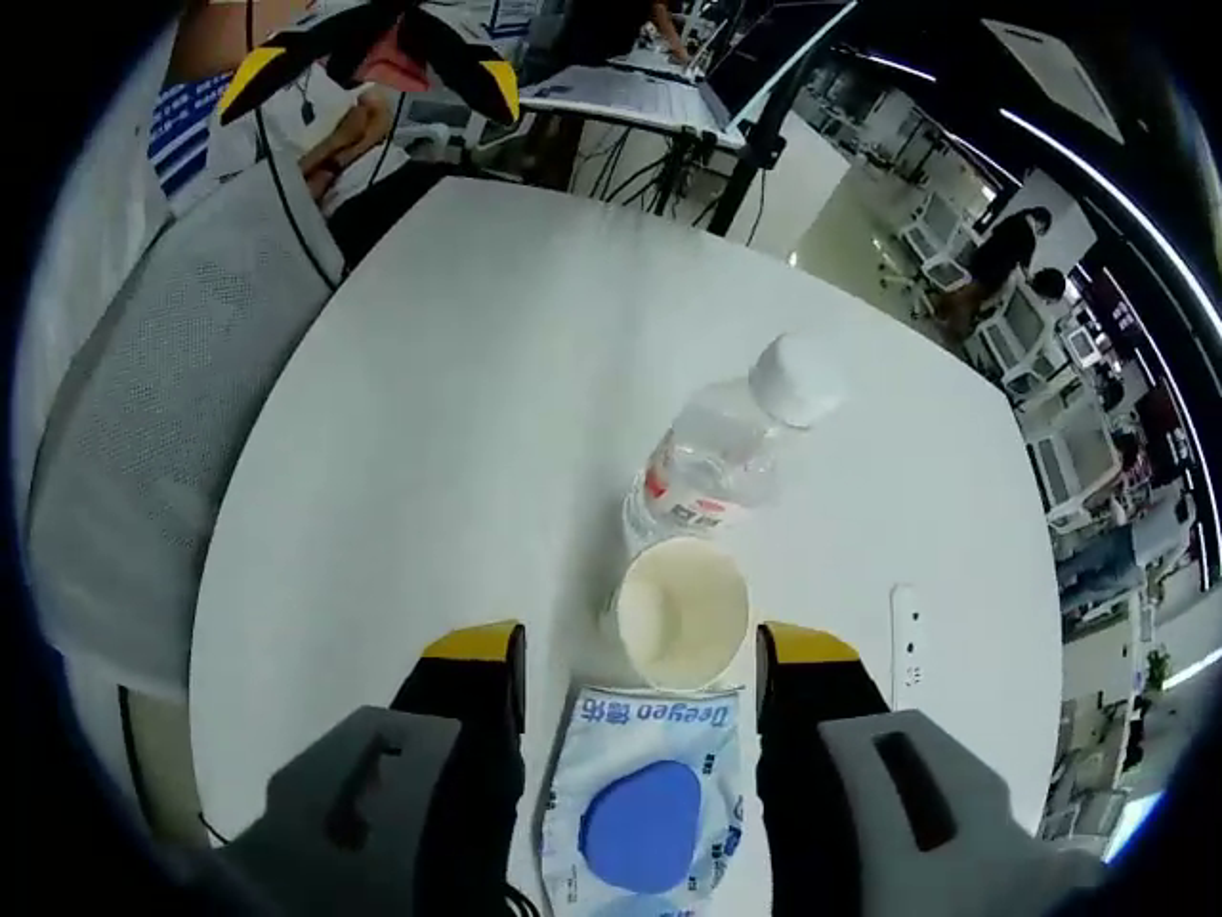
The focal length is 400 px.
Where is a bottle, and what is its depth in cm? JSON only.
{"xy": [711, 469], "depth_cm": 16.4}
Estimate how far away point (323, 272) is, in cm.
28.2
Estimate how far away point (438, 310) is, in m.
0.314
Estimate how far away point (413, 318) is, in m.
0.303
